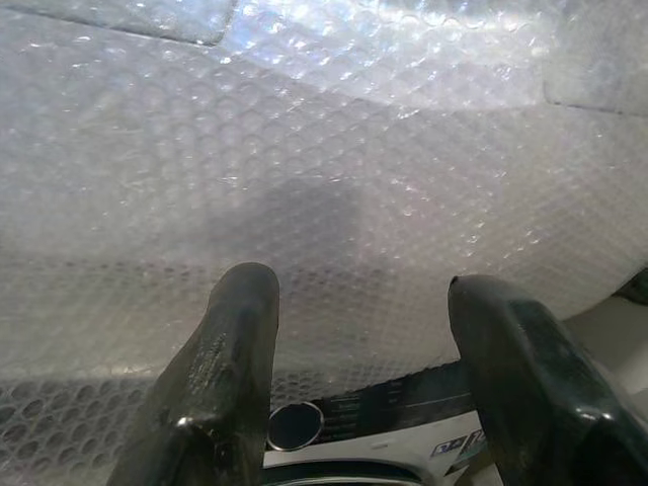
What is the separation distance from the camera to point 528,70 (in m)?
0.176

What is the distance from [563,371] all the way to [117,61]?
15.4 cm

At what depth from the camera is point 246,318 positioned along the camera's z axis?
71mm

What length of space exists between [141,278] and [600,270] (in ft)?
0.892

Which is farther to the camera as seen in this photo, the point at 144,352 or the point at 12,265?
the point at 144,352

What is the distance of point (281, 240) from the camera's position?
0.199 m

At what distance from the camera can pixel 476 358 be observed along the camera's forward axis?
0.272ft

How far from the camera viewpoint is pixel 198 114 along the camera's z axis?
0.496 feet

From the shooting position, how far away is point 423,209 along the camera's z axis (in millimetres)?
207

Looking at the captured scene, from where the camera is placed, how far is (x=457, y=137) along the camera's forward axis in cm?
17.5

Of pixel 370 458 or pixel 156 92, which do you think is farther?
pixel 370 458

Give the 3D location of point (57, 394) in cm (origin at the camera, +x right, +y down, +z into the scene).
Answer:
(-12.6, 7.1, 19.0)

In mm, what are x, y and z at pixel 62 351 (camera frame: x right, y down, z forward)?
(-121, 50, 187)

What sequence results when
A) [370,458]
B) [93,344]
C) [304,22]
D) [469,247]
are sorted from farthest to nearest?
[370,458] → [469,247] → [93,344] → [304,22]

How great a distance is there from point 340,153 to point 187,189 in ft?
0.208

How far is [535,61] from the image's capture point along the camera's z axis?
0.598ft

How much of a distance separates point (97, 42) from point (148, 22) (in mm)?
18

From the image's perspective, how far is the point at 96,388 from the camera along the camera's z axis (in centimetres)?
19.8

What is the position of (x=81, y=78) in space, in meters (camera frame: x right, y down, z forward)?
(-0.083, -0.056, 0.138)

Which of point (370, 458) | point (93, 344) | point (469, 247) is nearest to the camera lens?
point (93, 344)

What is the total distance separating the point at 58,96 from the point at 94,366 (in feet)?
0.405

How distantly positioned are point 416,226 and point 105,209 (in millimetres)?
143

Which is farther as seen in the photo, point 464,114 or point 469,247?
point 469,247
